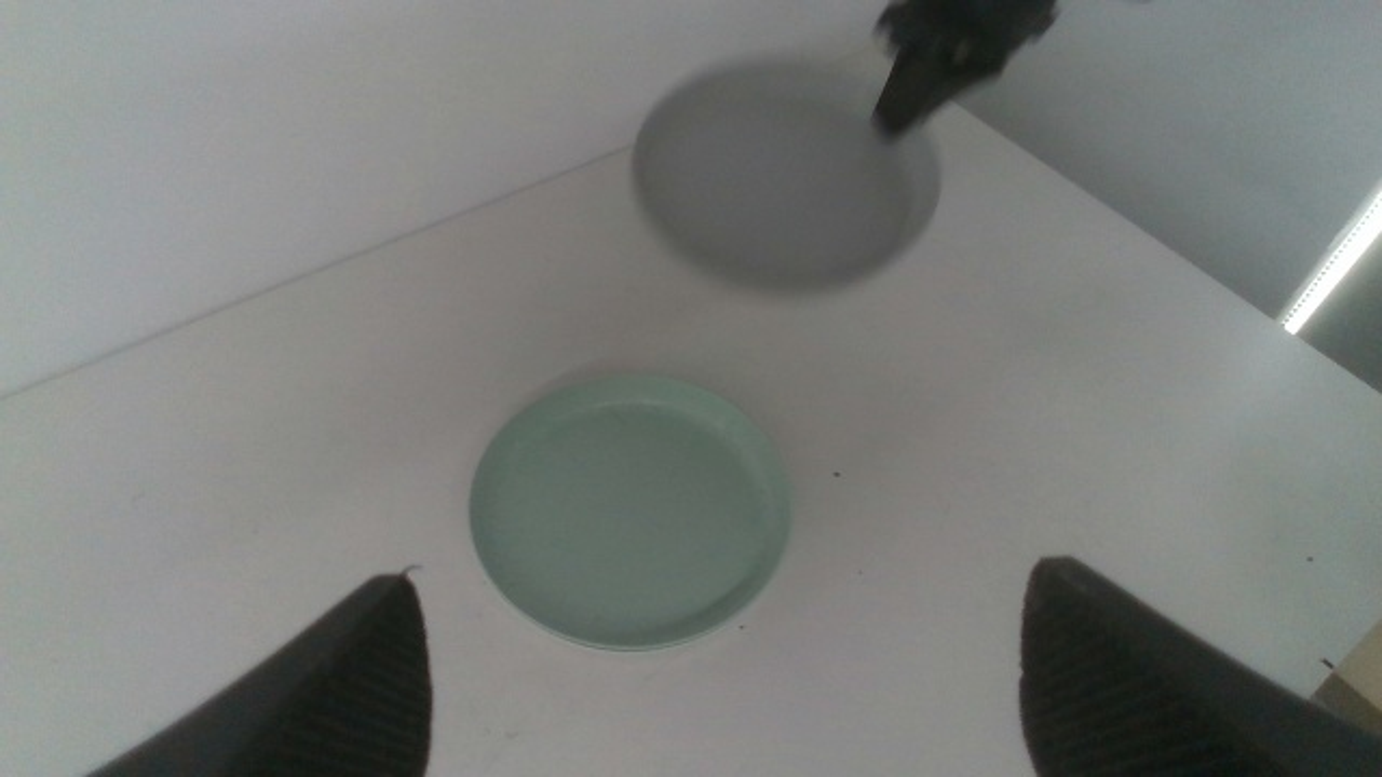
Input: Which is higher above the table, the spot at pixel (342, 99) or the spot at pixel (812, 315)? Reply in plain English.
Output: Of the spot at pixel (342, 99) and the spot at pixel (812, 315), the spot at pixel (342, 99) is higher.
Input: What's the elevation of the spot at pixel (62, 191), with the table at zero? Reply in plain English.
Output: Measured up from the table, the spot at pixel (62, 191) is at 124 millimetres.
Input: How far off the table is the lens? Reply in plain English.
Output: The lens's height over the table is 500 millimetres.
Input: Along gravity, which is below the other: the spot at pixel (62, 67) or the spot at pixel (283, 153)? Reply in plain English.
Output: Of the spot at pixel (62, 67) and the spot at pixel (283, 153), the spot at pixel (283, 153) is lower.
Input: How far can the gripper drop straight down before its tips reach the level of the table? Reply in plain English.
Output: The fingertips are 390 millimetres off the table.
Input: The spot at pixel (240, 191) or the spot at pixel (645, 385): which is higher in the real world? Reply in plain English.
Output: The one that's higher is the spot at pixel (240, 191).
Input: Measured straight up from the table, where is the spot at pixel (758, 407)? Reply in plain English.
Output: The spot at pixel (758, 407) is 0 millimetres above the table.
